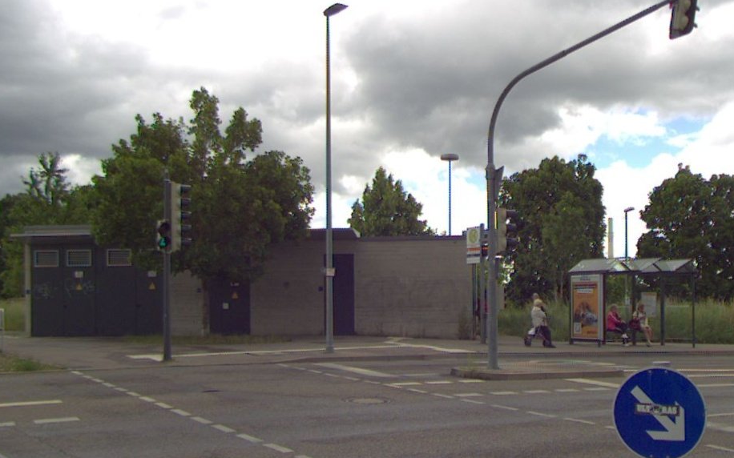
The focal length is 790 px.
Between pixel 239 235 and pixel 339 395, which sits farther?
pixel 239 235

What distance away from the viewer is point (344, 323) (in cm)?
2752

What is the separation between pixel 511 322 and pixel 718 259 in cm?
1728

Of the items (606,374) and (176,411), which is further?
(606,374)

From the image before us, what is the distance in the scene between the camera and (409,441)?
8605 mm

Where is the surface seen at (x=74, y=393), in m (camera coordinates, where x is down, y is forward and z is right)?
(2.55, 12.77, -4.67)

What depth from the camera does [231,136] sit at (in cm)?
2477

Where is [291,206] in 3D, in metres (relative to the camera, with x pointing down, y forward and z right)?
(-0.63, 24.02, -2.25)

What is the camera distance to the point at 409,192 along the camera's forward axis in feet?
152

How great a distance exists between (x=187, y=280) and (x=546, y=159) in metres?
23.1

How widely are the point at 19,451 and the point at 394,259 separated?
64.2 feet

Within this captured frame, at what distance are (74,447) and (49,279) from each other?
882 inches

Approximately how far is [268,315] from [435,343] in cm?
849

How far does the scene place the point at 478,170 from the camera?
1579 cm

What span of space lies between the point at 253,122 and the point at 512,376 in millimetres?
13021

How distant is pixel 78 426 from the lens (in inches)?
383

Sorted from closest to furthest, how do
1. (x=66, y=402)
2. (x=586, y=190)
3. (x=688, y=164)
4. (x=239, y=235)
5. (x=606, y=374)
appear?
(x=66, y=402)
(x=606, y=374)
(x=239, y=235)
(x=586, y=190)
(x=688, y=164)

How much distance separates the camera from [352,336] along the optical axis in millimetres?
24927

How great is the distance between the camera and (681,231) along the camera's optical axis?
42.3 meters

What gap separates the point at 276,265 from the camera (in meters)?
28.1

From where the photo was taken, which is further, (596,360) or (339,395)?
(596,360)

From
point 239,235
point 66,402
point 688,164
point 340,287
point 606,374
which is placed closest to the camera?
point 66,402

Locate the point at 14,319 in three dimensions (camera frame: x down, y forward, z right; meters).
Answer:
(3.92, 35.53, -15.54)
